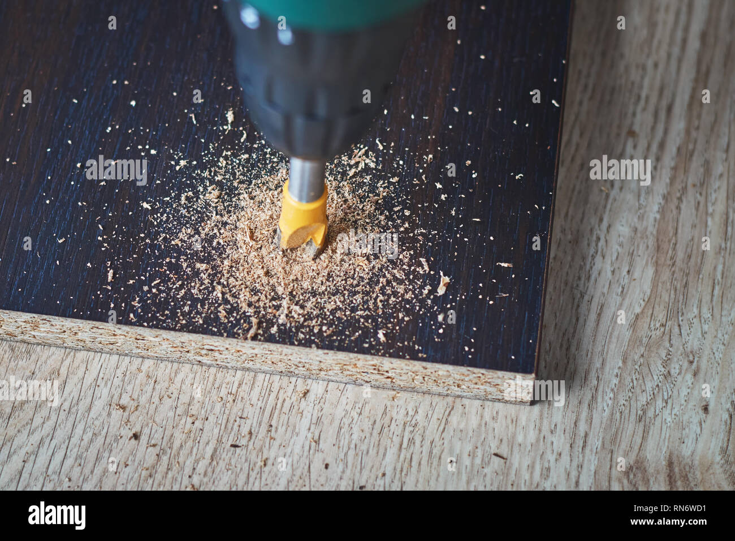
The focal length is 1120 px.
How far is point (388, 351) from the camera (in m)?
0.397
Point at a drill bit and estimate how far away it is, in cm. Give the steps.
Pixel: (303, 207)
Opposite edges: (306, 159), (307, 252)
Size in the image = √((307 − 306)² + (252 − 159)²) = 93 px
Real size ≈ 3.2 cm
Distance from the camera = focal length × real size ÷ size in the image = 1120 × 3.2 ÷ 93 = 38.5 cm
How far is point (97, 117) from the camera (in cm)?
44.1
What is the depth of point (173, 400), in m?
0.419
